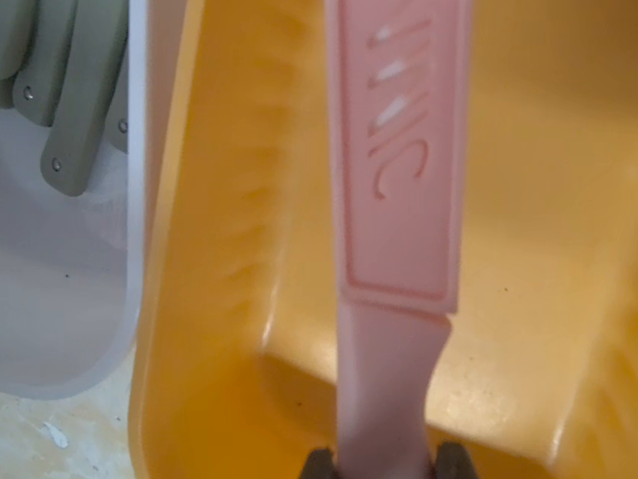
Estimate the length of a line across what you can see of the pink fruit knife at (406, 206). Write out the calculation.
Real size ≈ 2.0 cm
Opposite edges: (334, 204), (460, 209)
Size in pixels = √((460 - 334)² + (209 - 204)²) = 126 px
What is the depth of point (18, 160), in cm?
24.5
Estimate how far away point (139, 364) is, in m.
0.17
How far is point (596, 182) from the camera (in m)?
0.19
